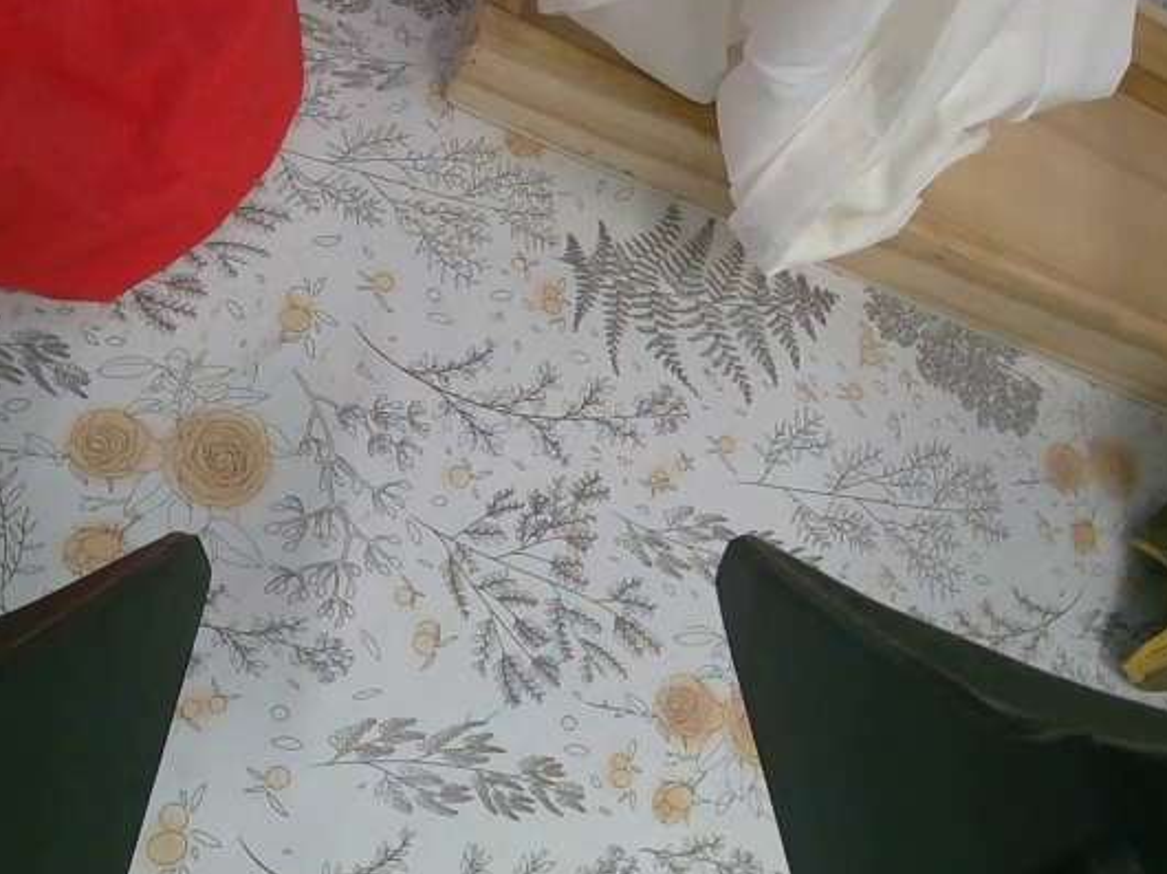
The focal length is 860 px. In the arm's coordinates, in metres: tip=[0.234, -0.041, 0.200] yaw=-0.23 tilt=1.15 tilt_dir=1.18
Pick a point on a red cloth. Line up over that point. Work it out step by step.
Red cloth: at (27, 95)
Going straight down, the gripper lands at: (304, 614)
Gap right in the image ≈ -0.112 m
Gap up in the image ≈ 0.178 m
Image right, in the arm's axes = (cos(yaw), sin(yaw)) = (cos(-0.23), sin(-0.23)) = (0.974, -0.228)
Image up, in the arm's axes = (-sin(yaw), cos(yaw)) = (0.228, 0.974)
Move = gap right * image right + gap up * image up = -0.112 * (0.974, -0.228) + 0.178 * (0.228, 0.974) = (-0.069, 0.199) m
Goal = tip + move = (0.234, -0.041) + (-0.069, 0.199) = (0.165, 0.158) m
Distance to move = sqrt((-0.069)^2 + 0.199^2) = 0.211 m
Lined up before the move (within 0.02 m)? 0.211 >= 0.02, so no
